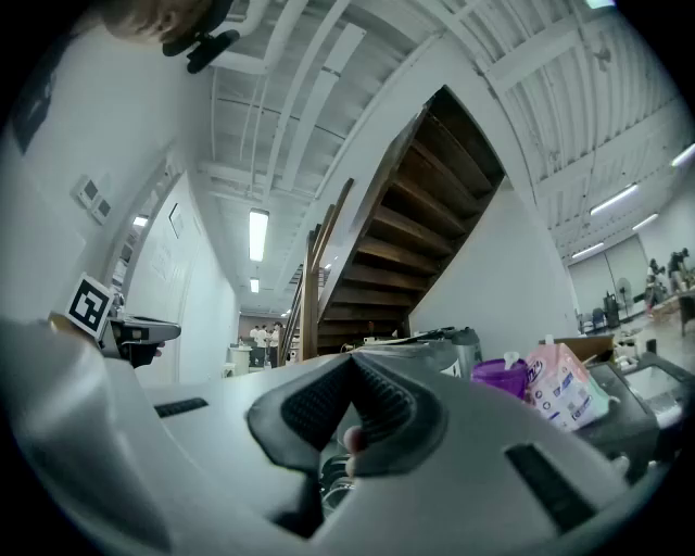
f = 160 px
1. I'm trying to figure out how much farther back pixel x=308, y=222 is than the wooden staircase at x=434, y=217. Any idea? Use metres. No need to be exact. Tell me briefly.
0.4 metres, approximately.
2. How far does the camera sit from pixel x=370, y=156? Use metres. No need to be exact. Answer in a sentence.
That's 1.1 metres.
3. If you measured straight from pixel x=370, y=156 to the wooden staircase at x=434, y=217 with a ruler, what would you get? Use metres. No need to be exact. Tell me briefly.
0.8 metres
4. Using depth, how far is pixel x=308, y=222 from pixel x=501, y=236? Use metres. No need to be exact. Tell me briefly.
About 2.1 metres apart.
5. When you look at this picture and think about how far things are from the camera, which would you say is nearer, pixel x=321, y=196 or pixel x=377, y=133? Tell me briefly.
Pixel x=377, y=133, I think.
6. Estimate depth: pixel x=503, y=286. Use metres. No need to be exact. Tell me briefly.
Close to 1.3 metres.
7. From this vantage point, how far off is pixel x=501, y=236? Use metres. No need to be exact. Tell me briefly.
Around 1.3 metres.
